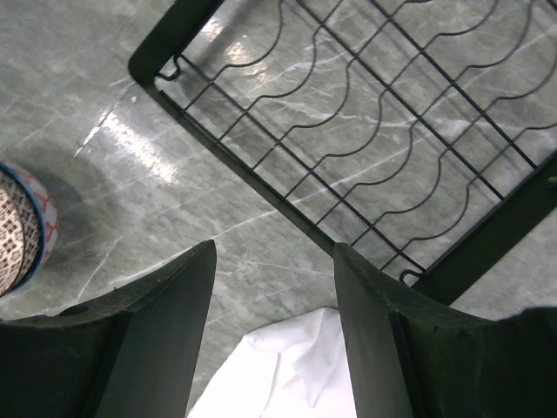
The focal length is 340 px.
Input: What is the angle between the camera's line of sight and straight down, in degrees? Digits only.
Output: 12
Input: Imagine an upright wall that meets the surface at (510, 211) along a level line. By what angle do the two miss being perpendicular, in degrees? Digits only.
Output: 89
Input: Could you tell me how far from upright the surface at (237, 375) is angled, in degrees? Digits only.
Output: 87
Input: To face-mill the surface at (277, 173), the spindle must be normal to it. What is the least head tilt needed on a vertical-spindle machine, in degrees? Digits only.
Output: 1
